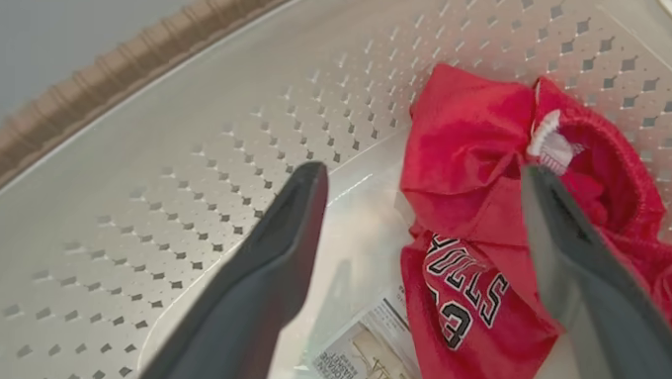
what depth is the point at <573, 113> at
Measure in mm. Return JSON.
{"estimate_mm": 199}
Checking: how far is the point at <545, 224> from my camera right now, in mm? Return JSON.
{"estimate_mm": 85}
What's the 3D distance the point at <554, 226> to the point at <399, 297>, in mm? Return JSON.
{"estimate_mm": 186}
